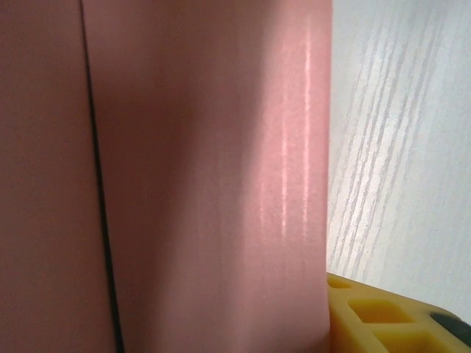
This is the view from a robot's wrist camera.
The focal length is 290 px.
(1) What lateral offset separates the pink sheet at (211, 87) from the gripper's fingertips in mm? Positive means left.
Solution: 6
(2) how far away is the pink sheet at (211, 87) from the camera in this shot
In mm, please.
Solution: 54
